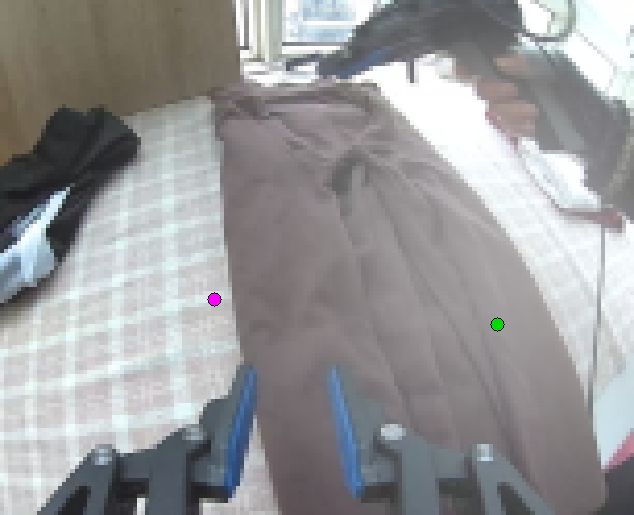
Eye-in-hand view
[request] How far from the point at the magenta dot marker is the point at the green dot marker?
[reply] 8.5 in
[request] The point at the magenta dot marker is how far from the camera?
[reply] 8.8 in
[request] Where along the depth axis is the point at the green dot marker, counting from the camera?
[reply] 8.0 in
